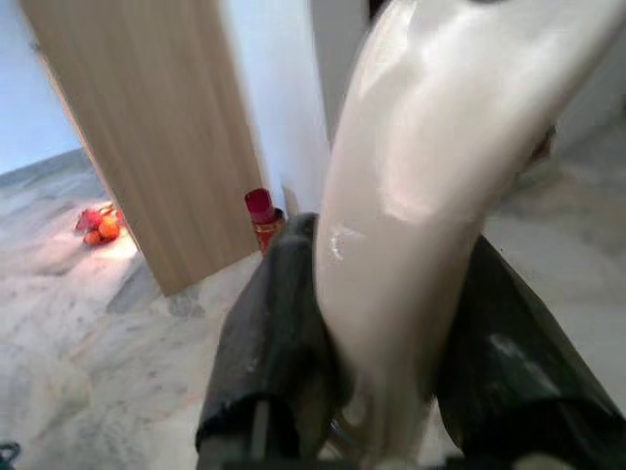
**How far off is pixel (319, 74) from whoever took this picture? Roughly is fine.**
~0.85 m

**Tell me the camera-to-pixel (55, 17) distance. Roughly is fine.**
~0.89 m

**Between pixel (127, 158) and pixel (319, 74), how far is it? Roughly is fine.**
~0.58 m

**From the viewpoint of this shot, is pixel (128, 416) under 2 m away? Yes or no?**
yes

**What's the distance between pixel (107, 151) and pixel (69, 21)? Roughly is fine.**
~0.30 m

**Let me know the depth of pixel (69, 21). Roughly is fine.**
~0.90 m

